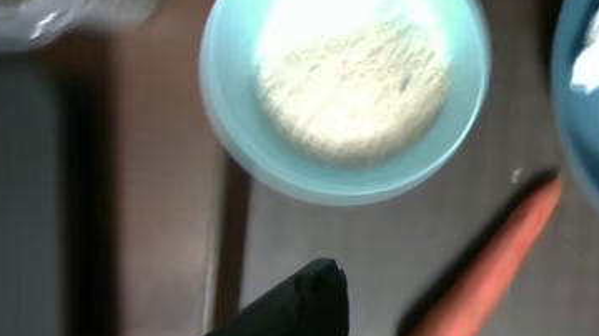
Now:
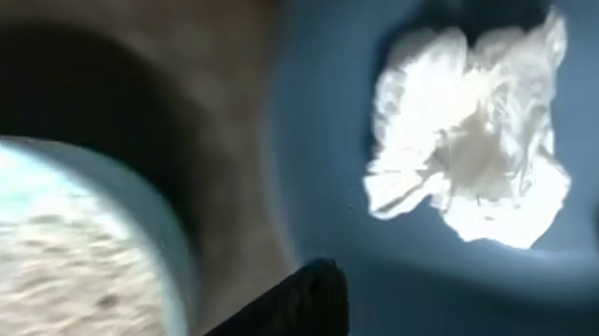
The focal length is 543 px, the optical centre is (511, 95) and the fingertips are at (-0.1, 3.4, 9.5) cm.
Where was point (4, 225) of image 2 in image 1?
[370, 16]
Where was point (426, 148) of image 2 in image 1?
out of view
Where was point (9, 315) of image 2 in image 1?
[361, 68]
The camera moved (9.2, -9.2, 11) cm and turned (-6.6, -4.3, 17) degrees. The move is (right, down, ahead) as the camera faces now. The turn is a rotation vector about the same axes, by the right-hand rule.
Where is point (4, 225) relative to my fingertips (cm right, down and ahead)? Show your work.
Same point in image 1: (370, 16)
Lens distortion: small
With the camera's turn undone = (370, 16) rotated by (6.6, 4.3, -17) degrees = (384, -7)
Shift in x = 384 - 4 = 380 px
Pixels from centre = 384 - 511 = -127 px
Depth = (focal length * move right - pixels from centre * move ahead) / shift = (543 * 9.2 - (-127) * 11) / 380 = (4995.6 - (-1397)) / 380 = 6392.6 / 380 = 16.8 cm
Right of the camera ≈ -15.9 cm
Down from the camera ≈ 4.1 cm
From the fingertips = (right, down, depth) - fingertips = (-15.9, 4.1, 16.8) - (-0.1, 3.4, 9.5) = (-15.8, 0.7, 7.3) cm
If I closed now, would that point be between the fingertips? no
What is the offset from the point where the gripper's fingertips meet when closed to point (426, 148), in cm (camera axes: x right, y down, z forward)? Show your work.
Same point in image 1: out of view, so can't triangulate
Depth by eye ≈ 17.2 cm
Right of the camera = (x - centre x) * depth / focal length = (426 - 511) * 17.2 / 543 = -2.7 cm
Down from the camera = (y - centre y) * depth / focal length = (148 - 95) * 17.2 / 543 = 1.7 cm
From the fingertips = (right, down, depth) - fingertips = (-2.7, 1.7, 17.2) - (-0.1, 3.4, 9.5) = (-2.6, -1.7, 7.7) cm
If I closed now, would that point be between the fingertips? no
